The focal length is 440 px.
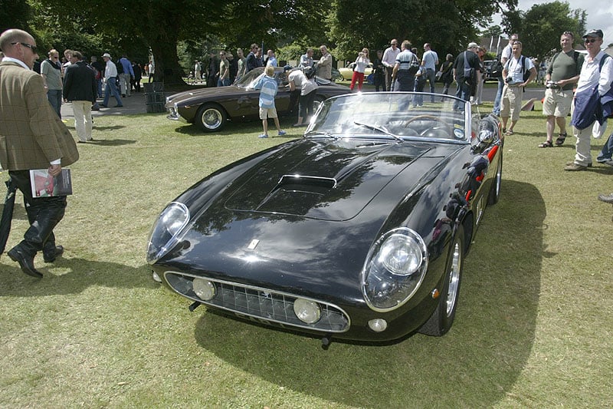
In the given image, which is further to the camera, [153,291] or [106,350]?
[153,291]

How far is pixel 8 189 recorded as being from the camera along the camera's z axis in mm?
3811

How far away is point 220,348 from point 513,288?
7.29ft

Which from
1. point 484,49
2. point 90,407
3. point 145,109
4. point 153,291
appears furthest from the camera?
point 145,109

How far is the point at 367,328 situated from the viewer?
2.30 meters

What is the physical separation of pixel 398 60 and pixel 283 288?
1036 centimetres

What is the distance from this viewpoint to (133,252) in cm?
425

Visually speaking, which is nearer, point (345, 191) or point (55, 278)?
point (345, 191)

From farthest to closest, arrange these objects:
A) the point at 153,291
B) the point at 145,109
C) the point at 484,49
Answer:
the point at 145,109
the point at 484,49
the point at 153,291

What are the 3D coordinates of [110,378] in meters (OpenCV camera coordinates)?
(-1.13, 1.00, 2.56)

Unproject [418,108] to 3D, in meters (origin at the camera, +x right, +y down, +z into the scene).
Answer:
(1.07, -0.92, 4.25)

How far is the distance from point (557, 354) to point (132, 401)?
2.45 m

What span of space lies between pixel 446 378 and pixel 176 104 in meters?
9.10

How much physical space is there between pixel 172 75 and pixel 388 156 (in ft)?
79.7

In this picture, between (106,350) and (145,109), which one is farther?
(145,109)

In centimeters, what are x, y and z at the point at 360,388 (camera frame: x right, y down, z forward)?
(30, 101, 245)

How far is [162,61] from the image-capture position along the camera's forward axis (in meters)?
24.1

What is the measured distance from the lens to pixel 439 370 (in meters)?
2.58

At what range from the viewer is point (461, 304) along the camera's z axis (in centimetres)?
324

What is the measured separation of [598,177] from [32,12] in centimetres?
3097

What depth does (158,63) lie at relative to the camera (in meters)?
23.3

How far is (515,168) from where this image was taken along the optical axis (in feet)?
22.4

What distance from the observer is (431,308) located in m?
2.44
